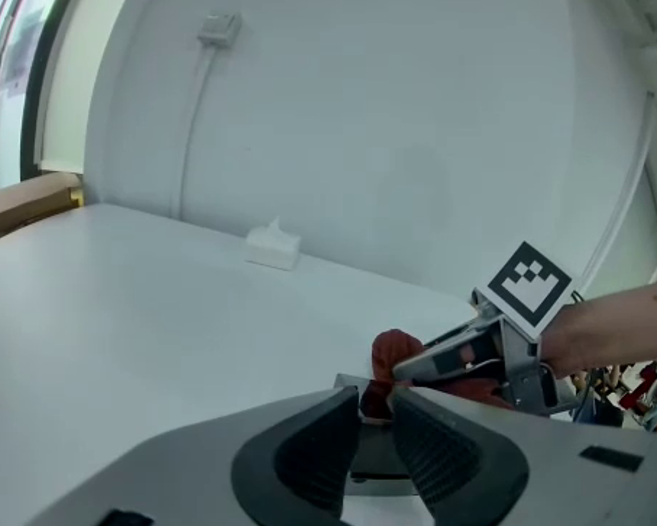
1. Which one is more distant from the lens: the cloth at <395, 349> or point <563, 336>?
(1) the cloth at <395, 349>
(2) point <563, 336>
1
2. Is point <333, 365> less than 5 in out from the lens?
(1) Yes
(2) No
2
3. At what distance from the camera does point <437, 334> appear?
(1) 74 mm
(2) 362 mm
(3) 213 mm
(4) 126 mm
2
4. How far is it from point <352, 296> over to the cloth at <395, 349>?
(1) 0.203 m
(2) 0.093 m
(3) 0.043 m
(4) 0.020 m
1
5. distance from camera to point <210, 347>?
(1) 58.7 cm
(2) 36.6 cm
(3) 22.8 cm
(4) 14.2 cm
3
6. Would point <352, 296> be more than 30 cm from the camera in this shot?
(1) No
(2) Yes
2
